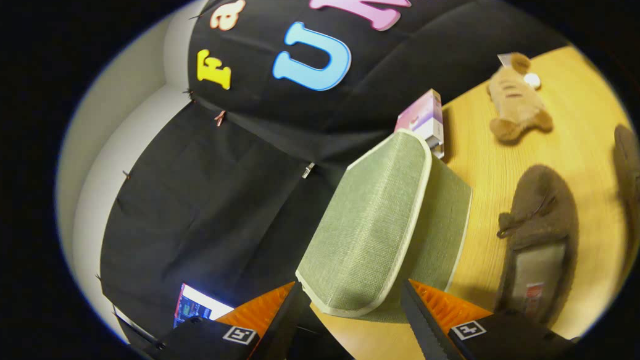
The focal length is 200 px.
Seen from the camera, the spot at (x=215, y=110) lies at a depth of 121.3 cm.
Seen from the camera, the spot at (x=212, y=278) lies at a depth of 87.1 cm.
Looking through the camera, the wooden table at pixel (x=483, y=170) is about 27.7 cm away.
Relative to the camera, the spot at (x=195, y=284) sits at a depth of 83.3 cm.
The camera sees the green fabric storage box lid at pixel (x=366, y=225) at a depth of 19.8 cm.
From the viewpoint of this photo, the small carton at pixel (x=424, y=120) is 39.0 cm away.
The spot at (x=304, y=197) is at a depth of 114.8 cm.
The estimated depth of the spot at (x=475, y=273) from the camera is 18.7 cm.
